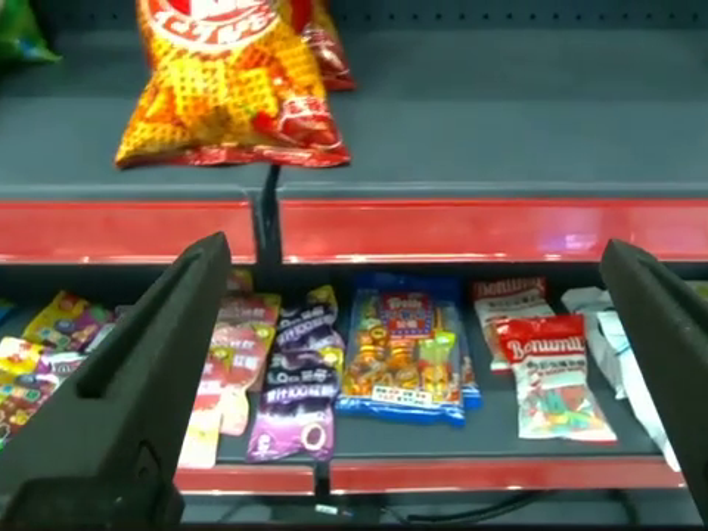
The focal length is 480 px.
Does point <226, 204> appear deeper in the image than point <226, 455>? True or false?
False.
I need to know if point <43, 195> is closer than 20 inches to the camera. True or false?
True.
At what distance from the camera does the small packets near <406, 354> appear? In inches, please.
Approx. 24.2 inches.
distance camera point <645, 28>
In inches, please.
Approx. 18.8 inches.
